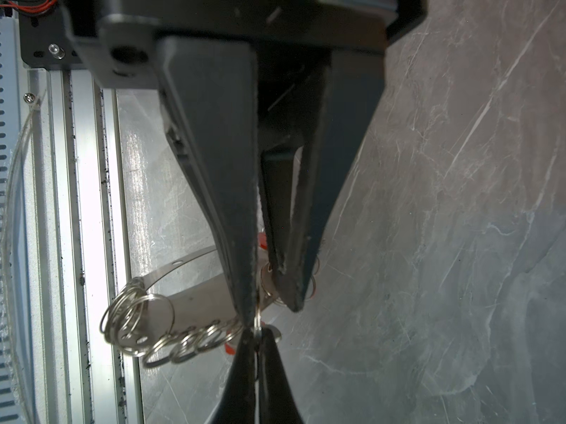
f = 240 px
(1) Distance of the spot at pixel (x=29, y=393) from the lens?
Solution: approx. 20.1cm
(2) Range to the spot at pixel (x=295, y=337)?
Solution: approx. 26.7cm
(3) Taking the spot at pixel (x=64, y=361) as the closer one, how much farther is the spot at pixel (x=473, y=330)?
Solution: approx. 11.4cm
